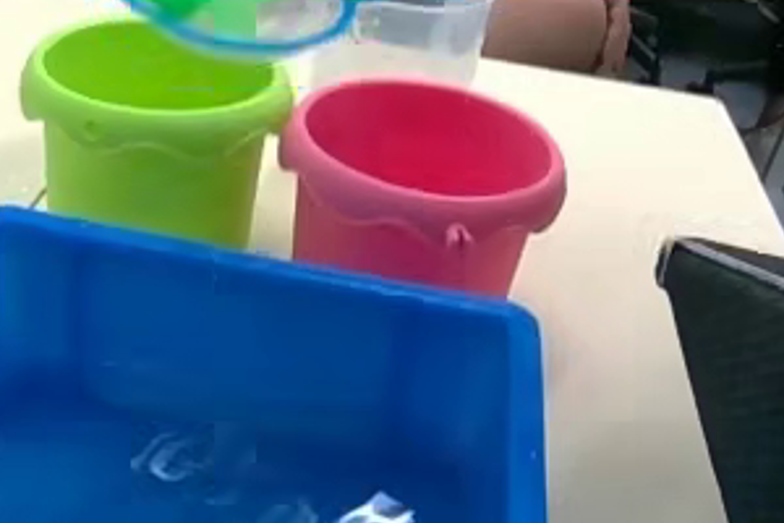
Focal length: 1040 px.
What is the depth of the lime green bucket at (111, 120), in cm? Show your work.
Real span ≈ 10.7 cm
Edges: (22, 91), (258, 169)
Span in the image = √((258 − 22)² + (169 − 91)²) = 249 px
Depth = focal length × real span / span in the image = 1040 × 10.7 / 249 = 44.7 cm
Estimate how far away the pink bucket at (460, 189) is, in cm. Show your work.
Real span ≈ 11.5 cm
Edges: (280, 157), (561, 207)
Span in the image = √((561 − 280)² + (207 − 157)²) = 285 px
Depth = focal length × real span / span in the image = 1040 × 11.5 / 285 = 42.0 cm
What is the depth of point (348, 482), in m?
0.355
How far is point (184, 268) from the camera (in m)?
0.356
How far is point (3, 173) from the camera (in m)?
0.539
